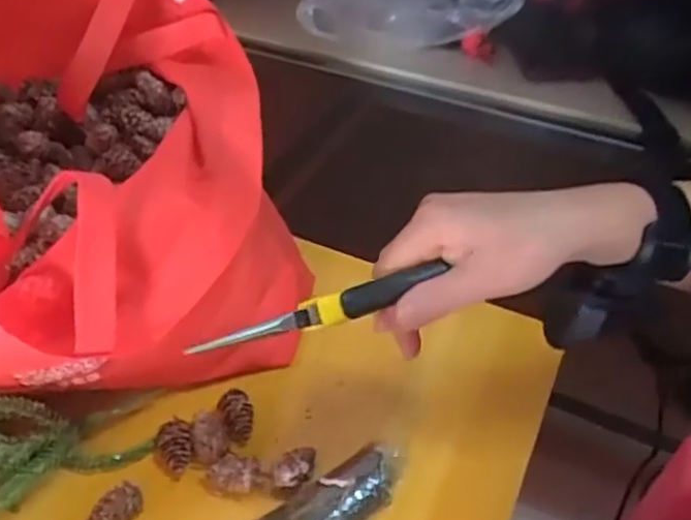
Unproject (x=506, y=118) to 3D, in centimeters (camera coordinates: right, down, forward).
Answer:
(16.3, -14.4, 71.6)

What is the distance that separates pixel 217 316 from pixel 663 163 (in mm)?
451

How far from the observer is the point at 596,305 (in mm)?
399

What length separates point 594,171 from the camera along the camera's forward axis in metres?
0.693

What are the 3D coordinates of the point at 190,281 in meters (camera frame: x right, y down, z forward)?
(-0.095, 0.013, 0.426)

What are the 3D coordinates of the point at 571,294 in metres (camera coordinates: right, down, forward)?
(0.130, 0.019, 0.414)

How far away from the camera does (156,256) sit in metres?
0.414

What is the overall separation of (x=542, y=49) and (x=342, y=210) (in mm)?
414

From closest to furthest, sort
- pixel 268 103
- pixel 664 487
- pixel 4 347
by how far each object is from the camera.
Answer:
pixel 4 347 < pixel 664 487 < pixel 268 103

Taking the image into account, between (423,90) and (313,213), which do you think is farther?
(313,213)

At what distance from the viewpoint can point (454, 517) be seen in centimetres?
45.0

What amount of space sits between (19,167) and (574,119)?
0.510 metres

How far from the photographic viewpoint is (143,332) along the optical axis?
1.344 ft

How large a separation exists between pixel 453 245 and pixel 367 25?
48.3cm

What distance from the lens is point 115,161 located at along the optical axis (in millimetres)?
516

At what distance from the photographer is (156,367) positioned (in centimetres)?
47.1

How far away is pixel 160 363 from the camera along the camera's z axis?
18.54 inches

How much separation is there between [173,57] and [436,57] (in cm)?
31.9

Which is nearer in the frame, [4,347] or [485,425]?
[4,347]

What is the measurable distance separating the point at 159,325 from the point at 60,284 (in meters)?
0.062

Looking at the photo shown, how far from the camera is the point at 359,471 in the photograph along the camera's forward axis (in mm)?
438

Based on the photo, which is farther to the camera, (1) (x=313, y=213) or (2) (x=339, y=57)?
(1) (x=313, y=213)

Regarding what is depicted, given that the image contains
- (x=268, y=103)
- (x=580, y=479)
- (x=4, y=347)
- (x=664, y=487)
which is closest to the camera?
(x=4, y=347)
